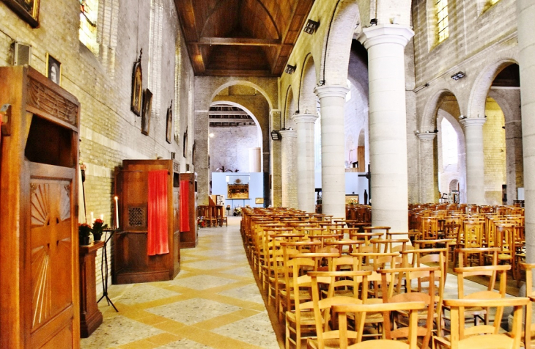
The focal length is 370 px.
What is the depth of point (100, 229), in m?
4.059
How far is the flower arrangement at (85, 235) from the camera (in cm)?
374.0
